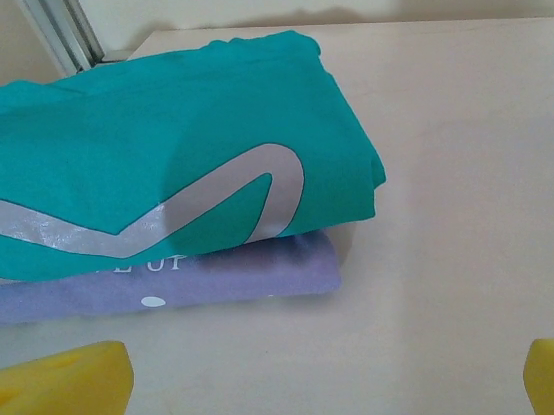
Q: How much should the end effector move right or left, up or down, and forward or back to get to the inside-out t-shirt at pixel (170, 155)? Measure in inches. Round it.
A: Travel 2 in to the left, 1 in up and 3 in forward.
Q: how much left or right till im lined up with the lavender shirt at pixel (199, 284)
Measure in inches. Round it.
A: 2 in to the left, approximately.
Q: How far forward along the tool axis does the lavender shirt at pixel (199, 284) sit relative to the gripper's fingertips? Measure in inches. Round it.
A: It's 3 in.
